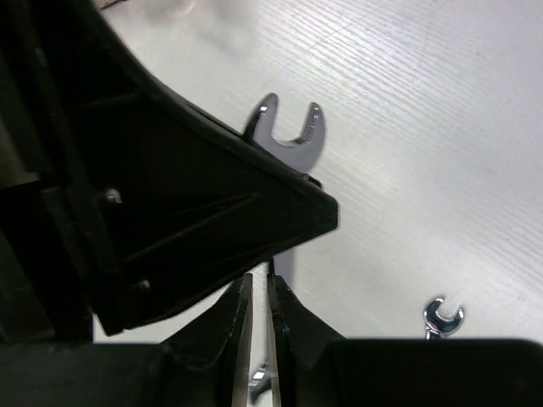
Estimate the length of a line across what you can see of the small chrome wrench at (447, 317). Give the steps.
True size ≈ 2.4 cm
Edges: (424, 317), (463, 317)
Apparent size = 463 − 424 = 39 px
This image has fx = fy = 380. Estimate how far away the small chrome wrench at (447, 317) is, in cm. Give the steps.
Depth = focal length × true size ÷ apparent size = 380 × 2.4 ÷ 39 = 23.4 cm
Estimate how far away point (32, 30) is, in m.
0.069
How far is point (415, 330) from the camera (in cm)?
25.9
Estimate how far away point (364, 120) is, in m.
0.256
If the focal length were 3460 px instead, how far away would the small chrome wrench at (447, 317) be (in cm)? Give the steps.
Depth = focal length × true size ÷ apparent size = 3460 × 2.4 ÷ 39 = 212.9 cm
